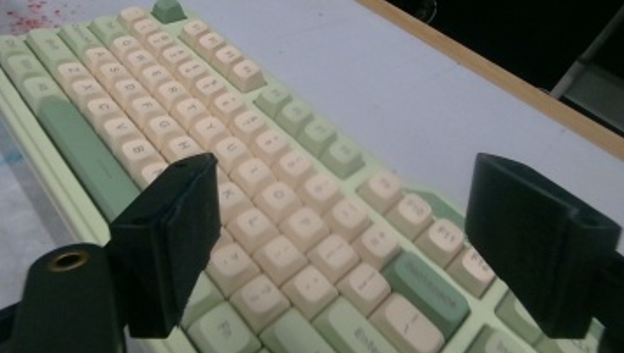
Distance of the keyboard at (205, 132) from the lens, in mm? Roughly 201 millimeters
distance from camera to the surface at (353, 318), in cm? Roughly 14.9 centimeters
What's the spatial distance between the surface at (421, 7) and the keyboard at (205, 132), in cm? Roughly 186.1 centimeters
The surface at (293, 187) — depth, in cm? Roughly 19.0 centimeters
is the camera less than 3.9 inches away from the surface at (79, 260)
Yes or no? Yes
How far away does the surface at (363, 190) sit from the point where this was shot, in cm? Roughly 19.5 centimeters
